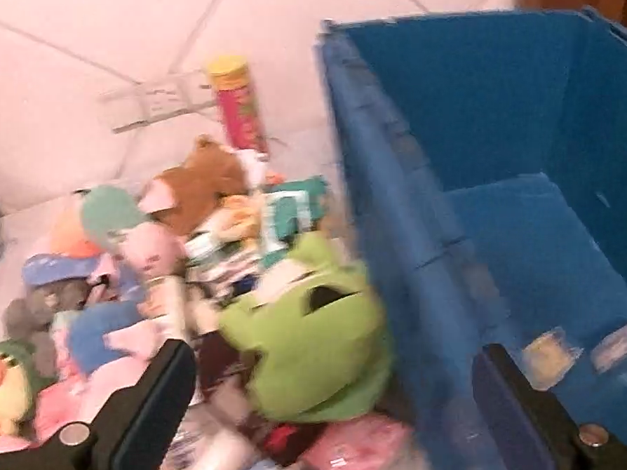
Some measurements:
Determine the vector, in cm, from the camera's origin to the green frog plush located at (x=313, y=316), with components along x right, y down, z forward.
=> -1.3, 6.7, 34.5
